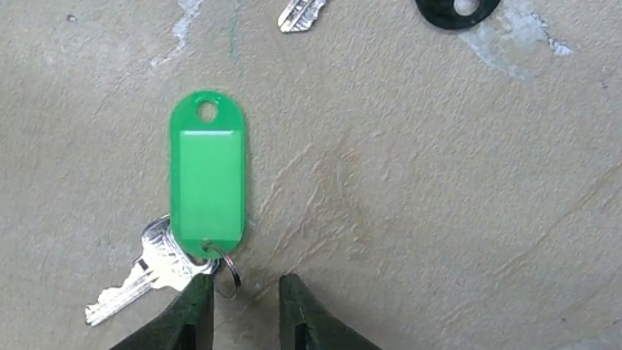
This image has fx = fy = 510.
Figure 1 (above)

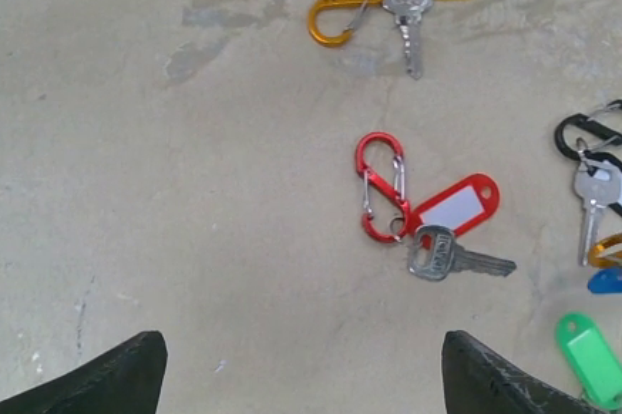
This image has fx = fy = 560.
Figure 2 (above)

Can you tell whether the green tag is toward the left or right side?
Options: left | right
right
